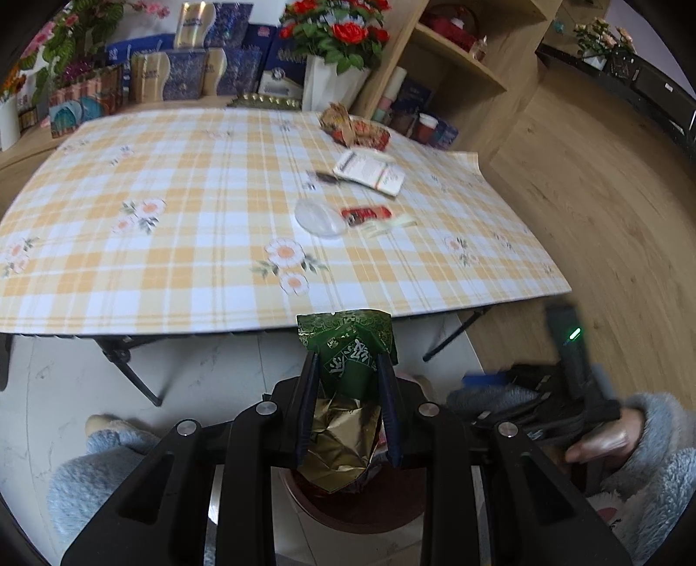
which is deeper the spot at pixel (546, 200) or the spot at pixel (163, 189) spot at pixel (546, 200)
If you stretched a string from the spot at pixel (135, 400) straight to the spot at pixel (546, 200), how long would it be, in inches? 51.5
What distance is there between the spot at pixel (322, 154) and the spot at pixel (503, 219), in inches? 18.9
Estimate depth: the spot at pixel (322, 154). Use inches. 17.0
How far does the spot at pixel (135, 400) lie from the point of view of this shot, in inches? 18.3
